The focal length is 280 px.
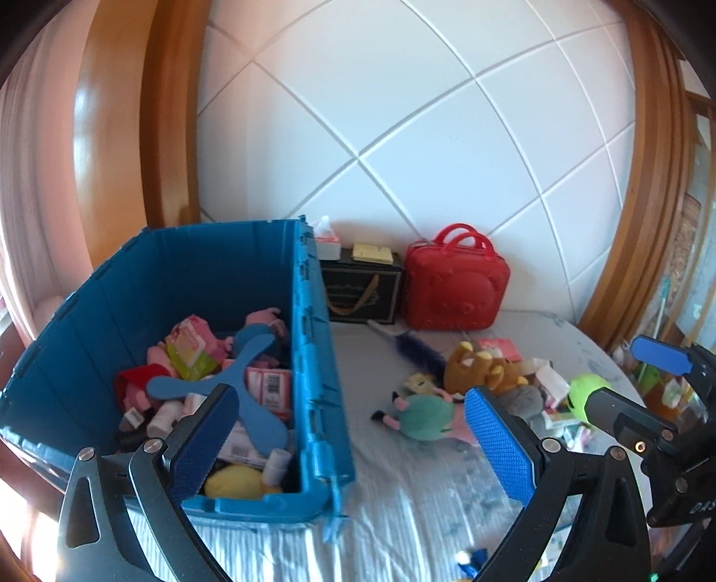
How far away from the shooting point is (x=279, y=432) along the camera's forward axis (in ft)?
1.100

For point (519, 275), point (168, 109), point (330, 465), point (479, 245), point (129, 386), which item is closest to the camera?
point (330, 465)

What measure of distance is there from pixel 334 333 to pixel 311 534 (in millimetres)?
504

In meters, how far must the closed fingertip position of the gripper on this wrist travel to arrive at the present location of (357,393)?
0.464

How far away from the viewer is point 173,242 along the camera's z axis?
544 millimetres

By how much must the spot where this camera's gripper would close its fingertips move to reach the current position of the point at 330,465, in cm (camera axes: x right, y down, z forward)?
(-1.3, 6.1, 1.5)

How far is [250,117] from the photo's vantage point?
561 millimetres

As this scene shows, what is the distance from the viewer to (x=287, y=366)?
21.60 inches

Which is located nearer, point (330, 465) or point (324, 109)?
point (330, 465)

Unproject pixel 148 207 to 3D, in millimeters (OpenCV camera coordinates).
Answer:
(-526, -253, 535)

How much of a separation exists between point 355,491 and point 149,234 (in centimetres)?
68.3

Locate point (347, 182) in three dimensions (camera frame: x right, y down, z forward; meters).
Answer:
(-0.013, -0.327, 0.680)

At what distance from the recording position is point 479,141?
611 millimetres

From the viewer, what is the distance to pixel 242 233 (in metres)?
0.574

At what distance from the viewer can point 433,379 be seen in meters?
0.586

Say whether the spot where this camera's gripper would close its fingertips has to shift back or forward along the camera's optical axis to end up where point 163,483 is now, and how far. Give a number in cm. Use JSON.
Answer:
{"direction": "back", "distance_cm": 7.9}

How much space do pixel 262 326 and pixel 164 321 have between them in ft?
0.857

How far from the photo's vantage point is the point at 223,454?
304mm

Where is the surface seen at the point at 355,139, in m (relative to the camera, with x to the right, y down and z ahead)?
(0.010, -0.426, 0.617)

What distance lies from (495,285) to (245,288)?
0.652 metres

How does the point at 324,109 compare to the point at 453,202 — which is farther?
the point at 453,202

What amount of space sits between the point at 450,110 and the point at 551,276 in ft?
2.326

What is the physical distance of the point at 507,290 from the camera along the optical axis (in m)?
0.880

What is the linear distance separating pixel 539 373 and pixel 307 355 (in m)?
0.530

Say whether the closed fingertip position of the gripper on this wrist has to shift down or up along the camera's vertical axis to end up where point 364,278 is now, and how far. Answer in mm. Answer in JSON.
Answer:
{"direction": "up", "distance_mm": 103}

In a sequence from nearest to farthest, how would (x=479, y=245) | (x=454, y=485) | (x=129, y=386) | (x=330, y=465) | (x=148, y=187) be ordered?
(x=330, y=465) → (x=129, y=386) → (x=454, y=485) → (x=148, y=187) → (x=479, y=245)

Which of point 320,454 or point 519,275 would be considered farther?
point 519,275
